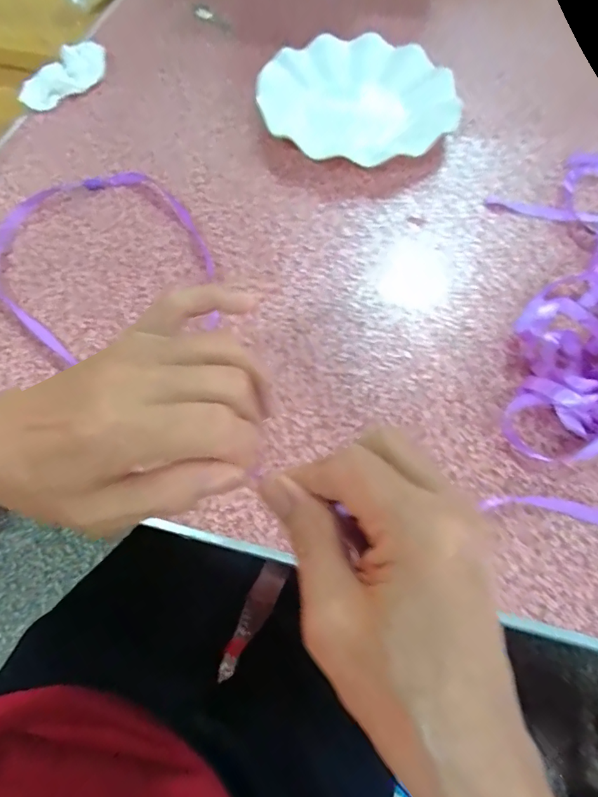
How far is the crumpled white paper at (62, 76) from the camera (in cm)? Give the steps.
Endpoints: (31, 110), (101, 45)
Physical size ≈ 9.7 cm
Size in the image = √((101 - 31)² + (110 - 45)²) = 96 px
Focal length ≈ 460 px
Depth = focal length × physical size / size in the image = 460 × 9.7 / 96 = 46.5 cm
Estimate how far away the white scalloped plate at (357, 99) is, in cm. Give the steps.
Endpoints: (256, 103), (459, 97)
Physical size ≈ 19.8 cm
Size in the image = √((459 - 256)² + (103 - 97)²) = 203 px
Depth = focal length × physical size / size in the image = 460 × 19.8 / 203 = 44.9 cm
